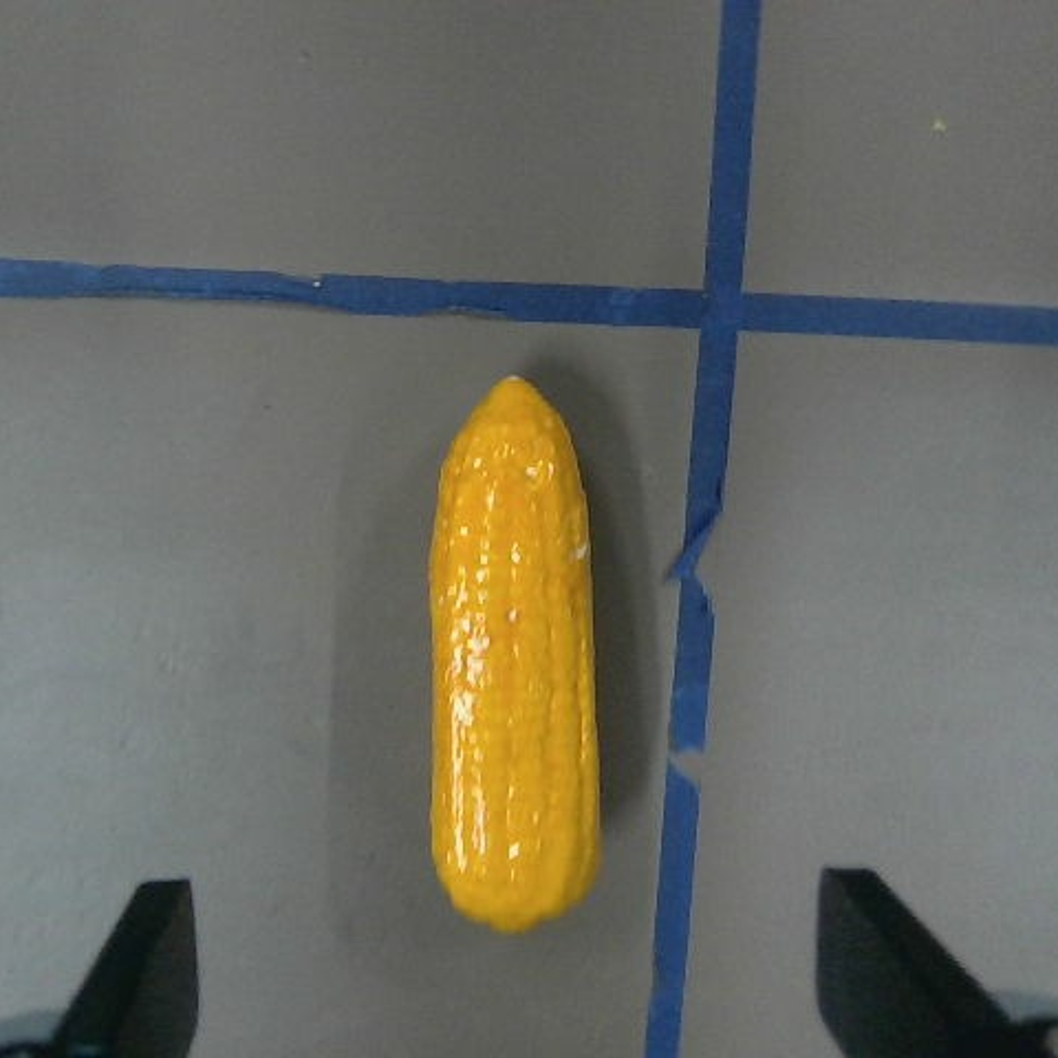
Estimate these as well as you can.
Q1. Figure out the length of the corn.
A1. About 12.8 centimeters, I think.

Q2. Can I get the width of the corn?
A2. Roughly 3.7 centimeters.

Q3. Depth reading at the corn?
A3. It's about 23.0 centimeters away.

